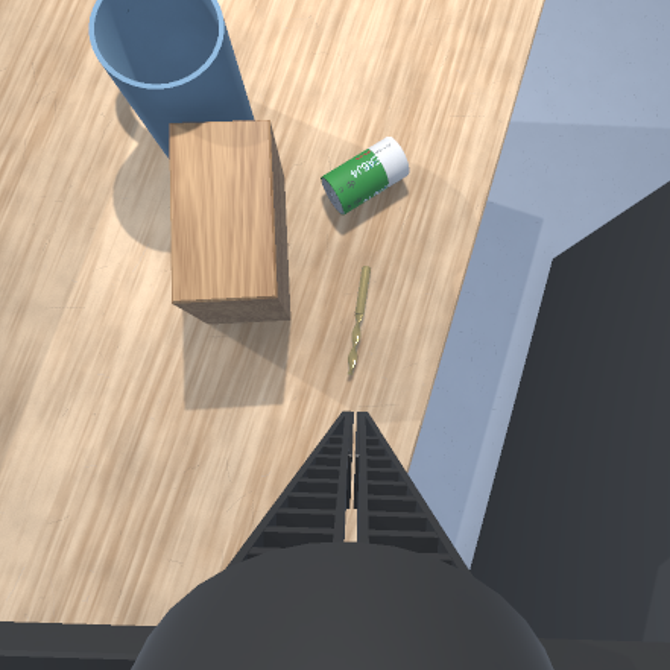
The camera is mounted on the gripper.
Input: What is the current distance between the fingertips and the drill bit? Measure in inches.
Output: 8.4
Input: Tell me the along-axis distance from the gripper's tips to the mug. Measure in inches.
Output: 8.9
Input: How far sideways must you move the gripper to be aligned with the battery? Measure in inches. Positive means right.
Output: +0.2
